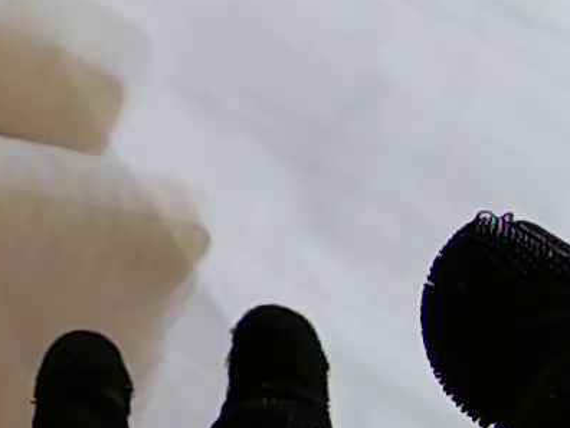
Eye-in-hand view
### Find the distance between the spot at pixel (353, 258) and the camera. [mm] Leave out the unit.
659

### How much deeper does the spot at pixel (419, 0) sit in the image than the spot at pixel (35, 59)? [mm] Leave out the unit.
156

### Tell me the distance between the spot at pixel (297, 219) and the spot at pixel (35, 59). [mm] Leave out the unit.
240

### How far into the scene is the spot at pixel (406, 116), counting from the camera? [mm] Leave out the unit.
700

